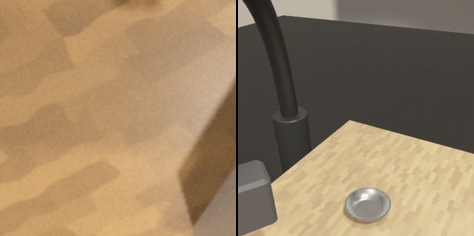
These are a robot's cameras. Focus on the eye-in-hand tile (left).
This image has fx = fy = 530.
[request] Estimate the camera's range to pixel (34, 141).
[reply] 7.5 inches
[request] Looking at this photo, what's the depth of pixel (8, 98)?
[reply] 7.2 inches
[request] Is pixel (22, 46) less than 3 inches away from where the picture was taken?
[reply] no
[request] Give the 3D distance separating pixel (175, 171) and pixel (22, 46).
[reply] 2.6 inches
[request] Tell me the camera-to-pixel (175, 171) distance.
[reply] 7.4 inches
